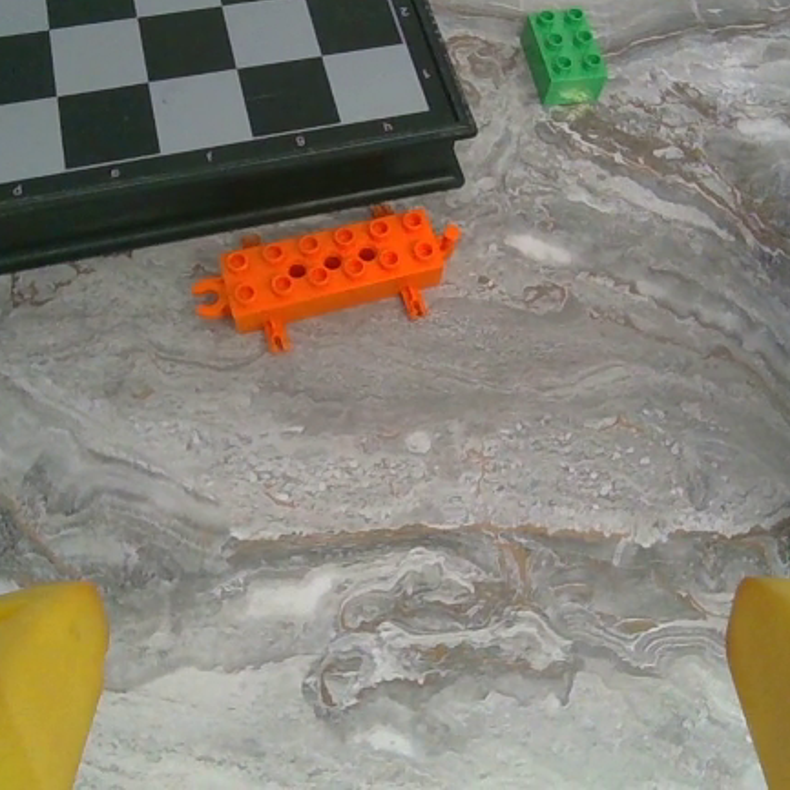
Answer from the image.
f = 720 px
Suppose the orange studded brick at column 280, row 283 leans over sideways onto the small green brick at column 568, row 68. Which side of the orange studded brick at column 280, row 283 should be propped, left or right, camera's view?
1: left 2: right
2
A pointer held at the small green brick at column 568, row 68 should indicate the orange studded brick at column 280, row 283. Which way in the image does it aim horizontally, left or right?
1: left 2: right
1
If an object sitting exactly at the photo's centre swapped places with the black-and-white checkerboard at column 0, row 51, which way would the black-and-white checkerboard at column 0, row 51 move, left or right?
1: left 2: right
2
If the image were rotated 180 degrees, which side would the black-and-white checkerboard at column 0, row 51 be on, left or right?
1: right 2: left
1
